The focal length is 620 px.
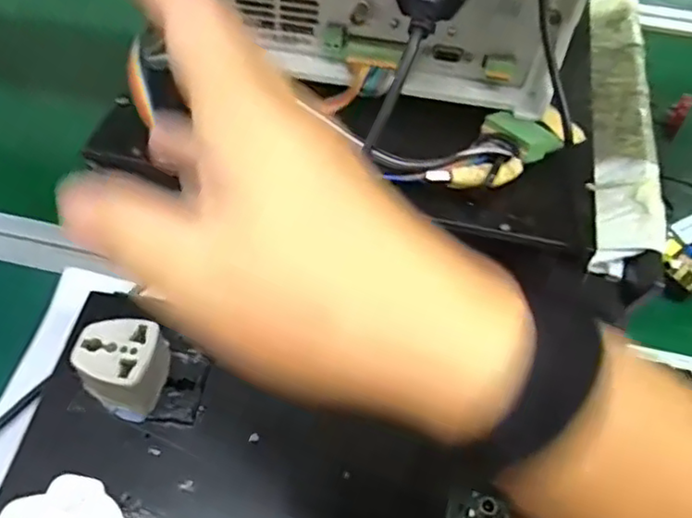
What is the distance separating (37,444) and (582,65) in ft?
1.36

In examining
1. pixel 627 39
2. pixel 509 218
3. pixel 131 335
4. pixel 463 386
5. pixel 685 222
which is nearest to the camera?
pixel 463 386

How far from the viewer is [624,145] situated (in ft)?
1.56

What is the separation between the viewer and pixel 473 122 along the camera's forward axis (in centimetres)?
38.4

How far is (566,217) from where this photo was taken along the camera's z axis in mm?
344

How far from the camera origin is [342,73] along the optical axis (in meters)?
0.39

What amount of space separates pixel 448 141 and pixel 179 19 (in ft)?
0.85

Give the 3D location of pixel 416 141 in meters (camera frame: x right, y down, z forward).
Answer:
(0.045, -0.074, 0.396)

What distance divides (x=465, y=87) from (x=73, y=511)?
304mm

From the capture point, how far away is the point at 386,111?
1.054ft

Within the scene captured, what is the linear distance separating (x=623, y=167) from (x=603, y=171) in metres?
0.01

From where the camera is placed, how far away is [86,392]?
0.33 metres

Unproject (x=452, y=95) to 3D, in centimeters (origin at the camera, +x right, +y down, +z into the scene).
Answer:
(6.6, -10.1, 38.4)

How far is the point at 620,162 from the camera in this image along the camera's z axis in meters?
0.47

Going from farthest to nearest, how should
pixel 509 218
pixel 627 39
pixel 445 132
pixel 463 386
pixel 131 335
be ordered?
pixel 627 39
pixel 445 132
pixel 509 218
pixel 131 335
pixel 463 386

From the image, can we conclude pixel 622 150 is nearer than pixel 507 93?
No

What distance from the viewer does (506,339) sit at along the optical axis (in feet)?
0.46

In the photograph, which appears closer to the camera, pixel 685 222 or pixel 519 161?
pixel 519 161

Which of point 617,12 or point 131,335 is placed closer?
point 131,335

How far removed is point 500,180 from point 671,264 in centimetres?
18.6

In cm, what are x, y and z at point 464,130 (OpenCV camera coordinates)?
(7.4, -7.9, 38.6)

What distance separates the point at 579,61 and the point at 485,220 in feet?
0.56

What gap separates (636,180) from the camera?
17.59 inches
